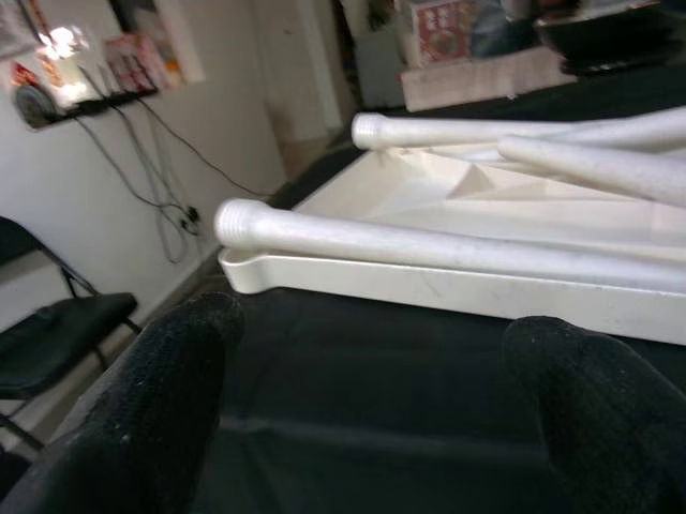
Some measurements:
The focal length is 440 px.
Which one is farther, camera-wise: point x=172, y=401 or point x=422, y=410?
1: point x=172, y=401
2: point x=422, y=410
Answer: 2
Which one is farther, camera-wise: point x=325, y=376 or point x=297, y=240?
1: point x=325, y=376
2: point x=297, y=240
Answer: 2
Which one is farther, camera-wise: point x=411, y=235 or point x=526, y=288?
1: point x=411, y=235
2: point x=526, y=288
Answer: 1
